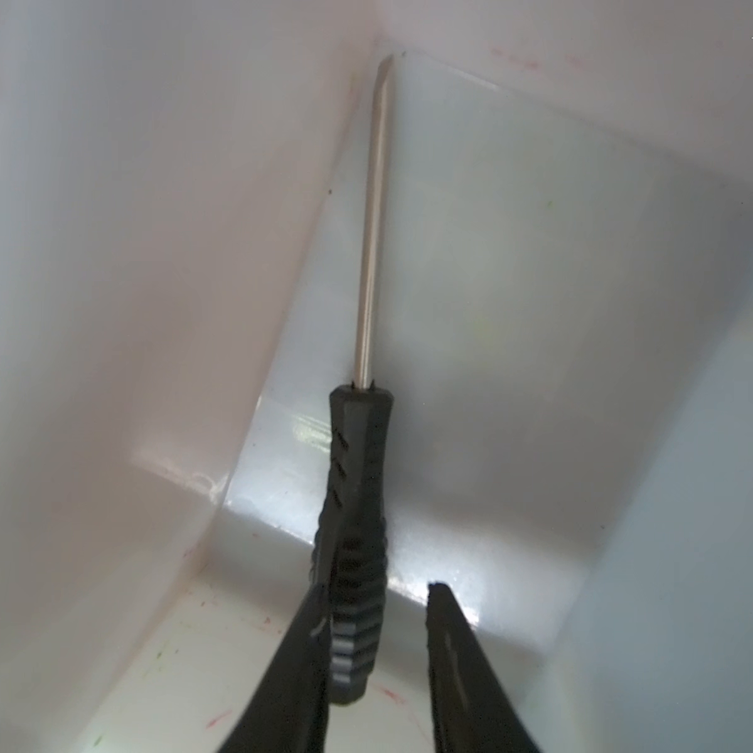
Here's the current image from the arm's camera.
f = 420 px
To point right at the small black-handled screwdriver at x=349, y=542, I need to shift 9 millimeters left and 9 millimeters up.
